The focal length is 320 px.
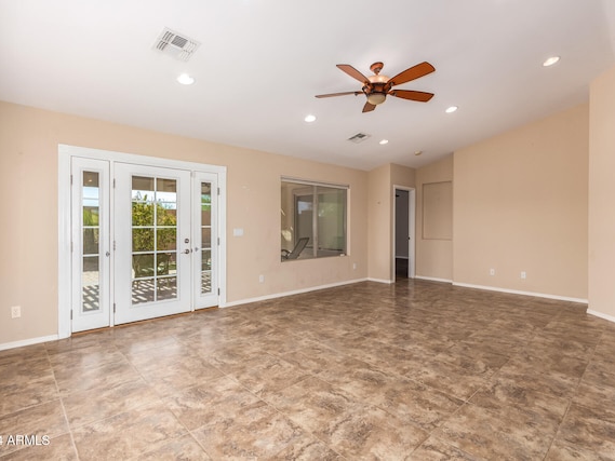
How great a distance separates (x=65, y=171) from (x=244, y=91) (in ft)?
7.43

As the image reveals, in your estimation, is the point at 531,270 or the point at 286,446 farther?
the point at 531,270

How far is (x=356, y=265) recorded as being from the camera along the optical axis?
7463 mm

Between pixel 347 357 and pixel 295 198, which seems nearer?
pixel 347 357

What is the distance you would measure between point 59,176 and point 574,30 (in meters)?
5.81

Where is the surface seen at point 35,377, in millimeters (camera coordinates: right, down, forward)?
(-2353, 1273, 2886)

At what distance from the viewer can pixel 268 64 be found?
128 inches

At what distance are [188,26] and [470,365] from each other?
3847 mm

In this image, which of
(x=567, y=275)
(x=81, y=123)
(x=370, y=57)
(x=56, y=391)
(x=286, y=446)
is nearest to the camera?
(x=286, y=446)

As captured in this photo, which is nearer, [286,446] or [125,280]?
[286,446]

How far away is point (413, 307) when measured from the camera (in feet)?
17.0

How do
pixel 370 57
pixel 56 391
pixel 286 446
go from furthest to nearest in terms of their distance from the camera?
pixel 370 57 → pixel 56 391 → pixel 286 446

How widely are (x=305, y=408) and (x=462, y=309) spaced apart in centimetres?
364

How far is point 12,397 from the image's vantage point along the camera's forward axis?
8.37 ft

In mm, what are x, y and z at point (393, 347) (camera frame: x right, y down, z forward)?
(936, 1259, 3452)

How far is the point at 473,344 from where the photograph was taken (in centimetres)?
349

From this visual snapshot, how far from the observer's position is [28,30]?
8.45 feet

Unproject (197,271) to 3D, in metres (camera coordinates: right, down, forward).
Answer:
(-1.64, 0.62, 4.90)

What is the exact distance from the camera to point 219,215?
5100 millimetres

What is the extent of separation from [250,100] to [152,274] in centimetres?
267

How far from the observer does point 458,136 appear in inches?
237

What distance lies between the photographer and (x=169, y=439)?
78.9 inches

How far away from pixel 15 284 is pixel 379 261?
20.4 ft
